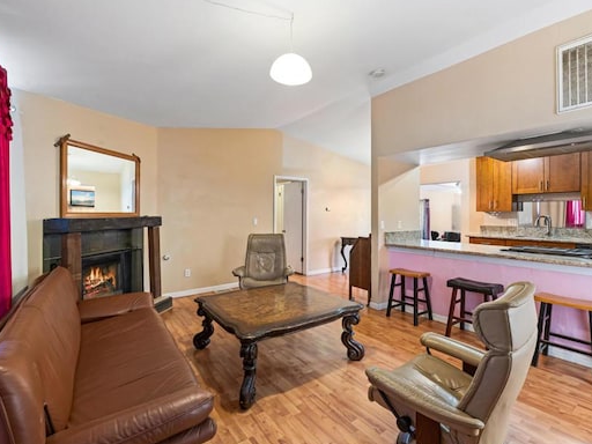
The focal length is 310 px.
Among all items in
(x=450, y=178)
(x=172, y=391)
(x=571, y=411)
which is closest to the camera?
(x=172, y=391)

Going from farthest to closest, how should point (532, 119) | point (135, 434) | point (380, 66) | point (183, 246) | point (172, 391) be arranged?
point (183, 246) → point (380, 66) → point (532, 119) → point (172, 391) → point (135, 434)

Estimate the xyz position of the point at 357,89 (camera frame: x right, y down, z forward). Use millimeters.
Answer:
(788, -1675, 3835)

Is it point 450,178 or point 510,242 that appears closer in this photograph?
point 510,242

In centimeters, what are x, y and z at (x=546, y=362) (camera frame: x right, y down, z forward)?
(208, 116, 250)

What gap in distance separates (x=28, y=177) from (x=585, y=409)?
4.87 m

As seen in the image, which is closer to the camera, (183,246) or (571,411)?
(571,411)

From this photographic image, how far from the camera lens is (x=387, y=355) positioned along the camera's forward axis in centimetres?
268

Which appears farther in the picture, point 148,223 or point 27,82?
point 148,223

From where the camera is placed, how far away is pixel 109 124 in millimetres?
3939

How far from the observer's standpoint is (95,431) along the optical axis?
1.06m

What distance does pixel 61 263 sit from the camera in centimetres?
300

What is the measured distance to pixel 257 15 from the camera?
2.21m

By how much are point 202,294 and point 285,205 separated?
2.56m

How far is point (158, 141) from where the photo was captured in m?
4.59

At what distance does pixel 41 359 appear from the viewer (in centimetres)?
124

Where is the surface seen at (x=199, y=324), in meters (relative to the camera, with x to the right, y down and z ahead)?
(-1.08, 1.15, 3.50)

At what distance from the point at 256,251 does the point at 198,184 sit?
159 cm

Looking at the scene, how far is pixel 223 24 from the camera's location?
228 cm

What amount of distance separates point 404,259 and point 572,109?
7.19ft

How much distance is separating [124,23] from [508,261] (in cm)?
377

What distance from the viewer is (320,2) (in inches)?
83.8

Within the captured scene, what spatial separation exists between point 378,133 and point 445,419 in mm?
3326
